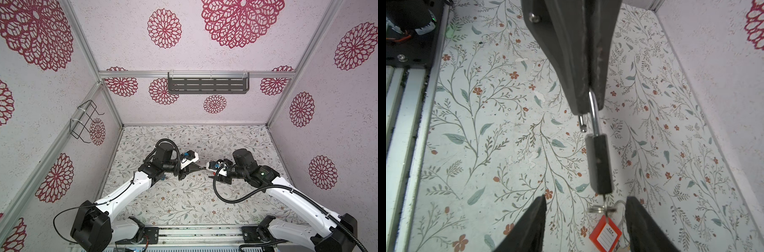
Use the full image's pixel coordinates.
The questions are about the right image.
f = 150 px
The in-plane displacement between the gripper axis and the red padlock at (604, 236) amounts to 3.3 cm right and 20.2 cm down.
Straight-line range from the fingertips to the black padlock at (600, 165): 3.4 cm.
